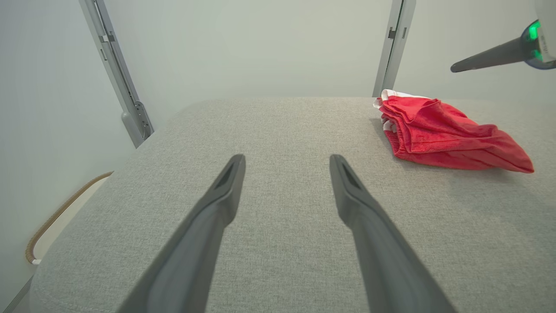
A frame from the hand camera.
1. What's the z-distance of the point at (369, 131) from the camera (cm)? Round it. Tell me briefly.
37 cm from the camera.
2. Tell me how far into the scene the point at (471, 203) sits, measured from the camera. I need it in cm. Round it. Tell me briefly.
Close to 25 cm.
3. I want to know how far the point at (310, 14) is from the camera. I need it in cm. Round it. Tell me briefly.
Approximately 68 cm.
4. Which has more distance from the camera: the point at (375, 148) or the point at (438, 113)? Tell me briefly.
Looks like the point at (375, 148).
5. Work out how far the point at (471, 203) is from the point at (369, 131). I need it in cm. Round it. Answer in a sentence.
It's about 17 cm.
